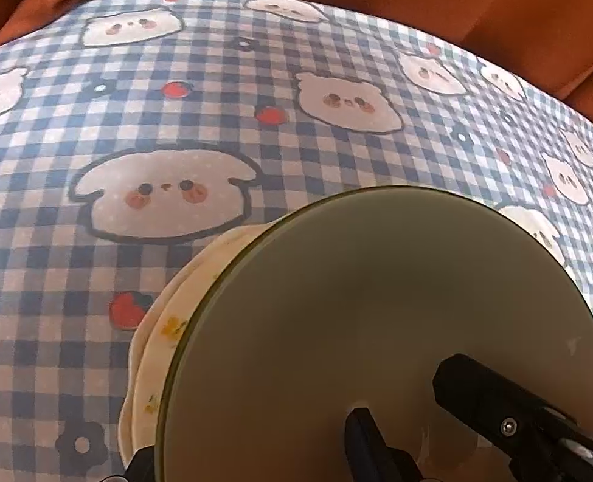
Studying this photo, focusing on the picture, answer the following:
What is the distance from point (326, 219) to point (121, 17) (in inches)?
15.03

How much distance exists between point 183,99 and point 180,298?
18.6 centimetres

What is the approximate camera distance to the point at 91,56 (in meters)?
0.279

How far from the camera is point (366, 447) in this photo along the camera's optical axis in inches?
3.46

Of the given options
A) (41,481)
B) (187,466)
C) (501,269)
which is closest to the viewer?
(187,466)

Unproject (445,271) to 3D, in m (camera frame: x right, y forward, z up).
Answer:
(0.046, 0.110, -0.008)

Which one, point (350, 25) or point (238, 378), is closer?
point (238, 378)

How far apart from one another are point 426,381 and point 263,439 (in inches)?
2.45

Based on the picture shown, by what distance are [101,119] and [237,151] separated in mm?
108

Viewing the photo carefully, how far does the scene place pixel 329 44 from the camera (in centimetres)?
37.4

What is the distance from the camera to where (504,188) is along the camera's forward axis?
0.342 meters

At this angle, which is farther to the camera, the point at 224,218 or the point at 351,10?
the point at 351,10

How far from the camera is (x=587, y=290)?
1.055 feet

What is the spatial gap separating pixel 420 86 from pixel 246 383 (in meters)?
0.399

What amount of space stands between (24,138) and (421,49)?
1.532ft

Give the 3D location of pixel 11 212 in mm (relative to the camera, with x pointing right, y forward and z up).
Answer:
(-182, 193, 29)

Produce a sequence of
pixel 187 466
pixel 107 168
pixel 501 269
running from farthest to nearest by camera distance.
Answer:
pixel 107 168 > pixel 501 269 > pixel 187 466

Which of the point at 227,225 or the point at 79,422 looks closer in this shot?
the point at 79,422

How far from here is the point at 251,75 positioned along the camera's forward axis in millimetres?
309

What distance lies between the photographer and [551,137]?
46.7 cm

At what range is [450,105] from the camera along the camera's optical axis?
38.7cm

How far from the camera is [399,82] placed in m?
0.373

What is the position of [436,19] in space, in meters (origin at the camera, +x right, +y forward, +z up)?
(0.201, 0.448, 0.330)
